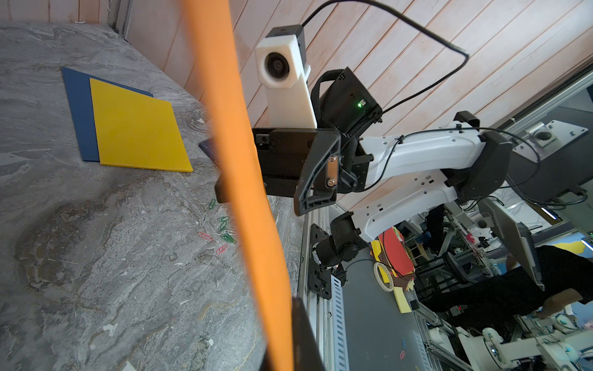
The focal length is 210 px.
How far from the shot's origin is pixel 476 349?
2.424 feet

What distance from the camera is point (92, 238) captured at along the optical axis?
0.275 m

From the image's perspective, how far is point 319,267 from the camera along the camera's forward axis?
1.714 ft

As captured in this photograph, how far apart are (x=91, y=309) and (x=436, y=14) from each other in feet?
2.751

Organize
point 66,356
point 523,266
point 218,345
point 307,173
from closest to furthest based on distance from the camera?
1. point 307,173
2. point 66,356
3. point 218,345
4. point 523,266

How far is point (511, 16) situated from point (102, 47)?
0.971 m

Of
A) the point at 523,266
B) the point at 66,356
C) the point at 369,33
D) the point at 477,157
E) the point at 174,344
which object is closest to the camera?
the point at 66,356

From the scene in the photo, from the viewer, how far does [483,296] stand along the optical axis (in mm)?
1914

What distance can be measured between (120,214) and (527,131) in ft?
3.221

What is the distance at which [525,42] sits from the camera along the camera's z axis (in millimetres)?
520

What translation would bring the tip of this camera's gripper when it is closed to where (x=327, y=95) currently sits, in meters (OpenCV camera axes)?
(0.046, -0.163, 0.170)

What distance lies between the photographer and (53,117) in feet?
1.077

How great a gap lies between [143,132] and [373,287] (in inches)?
27.99

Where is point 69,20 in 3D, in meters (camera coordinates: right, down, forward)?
(-0.492, -0.353, 0.461)

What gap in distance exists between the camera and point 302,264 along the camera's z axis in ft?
1.640

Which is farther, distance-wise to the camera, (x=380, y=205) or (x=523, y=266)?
(x=523, y=266)

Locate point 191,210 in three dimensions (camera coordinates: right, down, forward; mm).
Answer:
(-189, 37, 393)

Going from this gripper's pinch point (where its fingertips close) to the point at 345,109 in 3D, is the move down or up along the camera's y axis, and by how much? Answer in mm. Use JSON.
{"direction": "up", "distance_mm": 141}

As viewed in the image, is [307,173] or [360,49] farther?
[360,49]

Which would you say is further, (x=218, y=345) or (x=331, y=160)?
(x=218, y=345)

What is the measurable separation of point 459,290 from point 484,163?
2443 millimetres

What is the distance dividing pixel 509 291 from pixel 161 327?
2612 millimetres

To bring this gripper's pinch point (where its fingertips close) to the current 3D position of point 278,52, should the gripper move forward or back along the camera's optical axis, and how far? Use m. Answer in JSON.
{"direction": "forward", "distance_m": 0.061}

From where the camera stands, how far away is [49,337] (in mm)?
209

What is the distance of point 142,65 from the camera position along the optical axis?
54.1 cm

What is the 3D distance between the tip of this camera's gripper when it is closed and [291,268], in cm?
39.4

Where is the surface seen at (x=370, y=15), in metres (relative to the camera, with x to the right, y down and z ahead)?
(0.199, -0.411, 0.525)
